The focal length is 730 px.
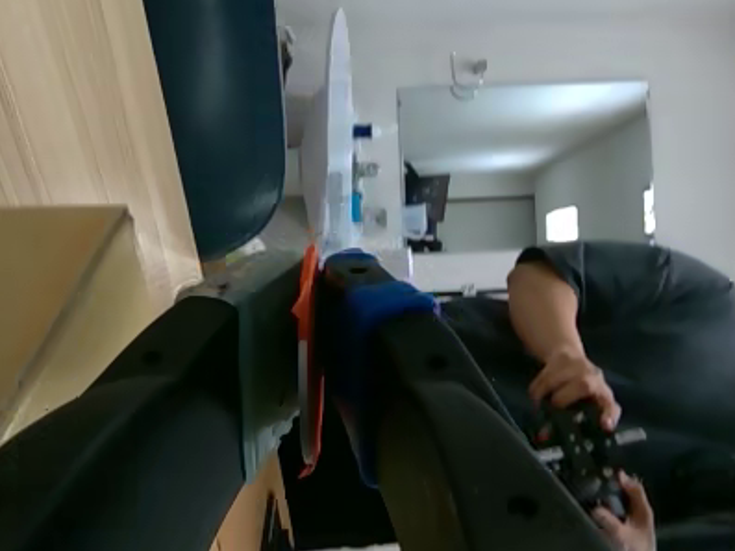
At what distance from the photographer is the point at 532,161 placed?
3402 mm

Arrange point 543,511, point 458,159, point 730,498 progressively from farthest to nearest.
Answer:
point 458,159 → point 730,498 → point 543,511

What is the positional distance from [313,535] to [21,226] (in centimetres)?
92.4

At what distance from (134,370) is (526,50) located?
293.4 cm

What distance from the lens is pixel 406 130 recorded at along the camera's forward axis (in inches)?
123.83

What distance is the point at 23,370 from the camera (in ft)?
0.414

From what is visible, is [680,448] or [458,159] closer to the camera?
[680,448]

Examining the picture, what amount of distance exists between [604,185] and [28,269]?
319.2 centimetres

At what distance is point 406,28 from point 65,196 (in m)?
2.678

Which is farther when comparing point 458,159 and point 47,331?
point 458,159

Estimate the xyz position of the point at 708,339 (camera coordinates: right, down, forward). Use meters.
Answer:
(0.511, 0.096, 1.075)

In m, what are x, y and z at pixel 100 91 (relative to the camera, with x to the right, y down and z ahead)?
(-0.151, -0.105, 0.411)

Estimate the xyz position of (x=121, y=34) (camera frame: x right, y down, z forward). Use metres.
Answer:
(-0.152, -0.149, 0.446)

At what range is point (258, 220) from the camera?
661 millimetres

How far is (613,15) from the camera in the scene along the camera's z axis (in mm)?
2726

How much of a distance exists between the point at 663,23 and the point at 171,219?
272.9cm

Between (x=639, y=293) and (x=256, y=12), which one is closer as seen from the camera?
(x=256, y=12)

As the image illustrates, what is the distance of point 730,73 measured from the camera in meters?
2.728

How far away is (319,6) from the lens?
8.712 ft

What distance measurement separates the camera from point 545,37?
2.794 meters

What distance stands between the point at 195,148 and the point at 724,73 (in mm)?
2714

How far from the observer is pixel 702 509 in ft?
3.399

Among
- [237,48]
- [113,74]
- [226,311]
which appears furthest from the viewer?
[237,48]
